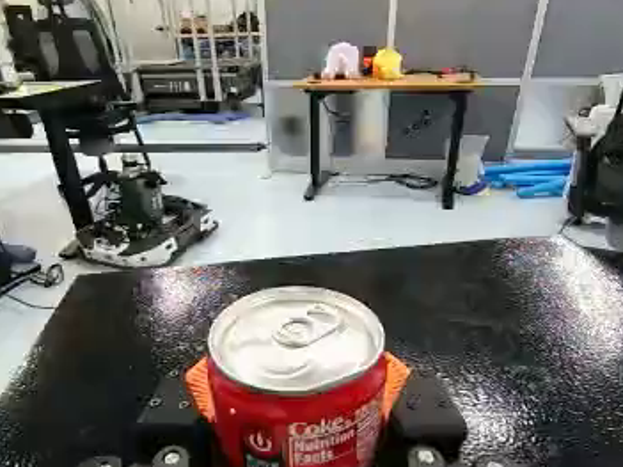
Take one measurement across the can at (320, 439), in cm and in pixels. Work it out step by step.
Physical size ≈ 5.0 cm
Opposite edges: (219, 439), (377, 439)
Apparent size = 377 - 219 = 158 px
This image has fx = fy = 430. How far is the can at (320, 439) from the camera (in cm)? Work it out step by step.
Distance = focal length · physical size / apparent size = 430 · 5.0 / 158 = 13.6 cm
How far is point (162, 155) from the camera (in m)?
3.885
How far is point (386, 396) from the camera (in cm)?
15.1
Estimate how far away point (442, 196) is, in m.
2.635
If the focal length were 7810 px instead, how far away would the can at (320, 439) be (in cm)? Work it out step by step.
Distance = focal length · physical size / apparent size = 7810 · 5.0 / 158 = 247.2 cm
